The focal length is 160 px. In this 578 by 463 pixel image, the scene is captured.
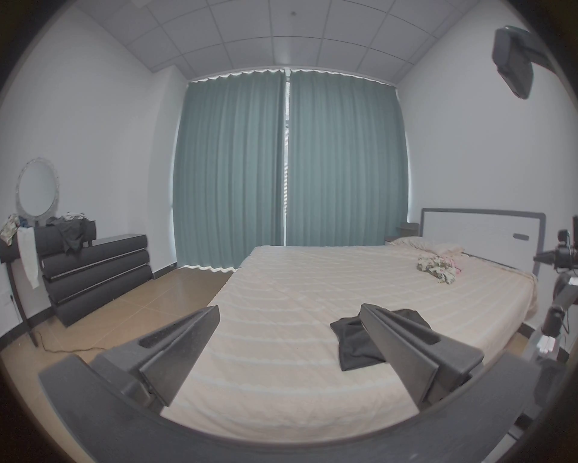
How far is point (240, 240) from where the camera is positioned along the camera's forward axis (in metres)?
1.97

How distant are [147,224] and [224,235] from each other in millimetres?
967

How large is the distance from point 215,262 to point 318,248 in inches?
55.73

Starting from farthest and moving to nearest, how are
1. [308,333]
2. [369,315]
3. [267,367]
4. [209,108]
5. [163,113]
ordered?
1. [209,108]
2. [163,113]
3. [308,333]
4. [267,367]
5. [369,315]

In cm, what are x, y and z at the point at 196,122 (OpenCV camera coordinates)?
(-130.8, -154.0, 173.3)

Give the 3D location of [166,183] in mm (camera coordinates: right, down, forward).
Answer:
(-1629, -644, 1693)

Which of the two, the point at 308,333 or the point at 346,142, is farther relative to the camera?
the point at 346,142

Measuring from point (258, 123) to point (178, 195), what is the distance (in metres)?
1.46

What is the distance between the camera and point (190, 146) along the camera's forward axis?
5.817 feet

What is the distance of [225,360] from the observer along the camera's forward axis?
11.42 inches

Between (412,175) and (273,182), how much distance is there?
1952 mm

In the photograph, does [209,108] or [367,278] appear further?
[209,108]

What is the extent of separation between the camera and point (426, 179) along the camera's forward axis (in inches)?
60.15

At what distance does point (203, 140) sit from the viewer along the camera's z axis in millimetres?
1773

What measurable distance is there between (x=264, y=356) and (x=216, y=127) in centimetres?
242.4

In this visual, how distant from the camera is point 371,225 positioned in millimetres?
1971

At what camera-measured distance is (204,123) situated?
5.708 feet

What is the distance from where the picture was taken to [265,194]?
189.3 centimetres

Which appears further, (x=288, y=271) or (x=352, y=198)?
(x=352, y=198)

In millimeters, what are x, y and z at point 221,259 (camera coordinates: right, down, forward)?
(-909, 383, 2002)

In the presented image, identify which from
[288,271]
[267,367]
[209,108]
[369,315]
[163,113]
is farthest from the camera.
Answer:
[209,108]

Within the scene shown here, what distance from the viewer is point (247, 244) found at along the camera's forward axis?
1.98 metres

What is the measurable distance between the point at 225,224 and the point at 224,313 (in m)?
1.62
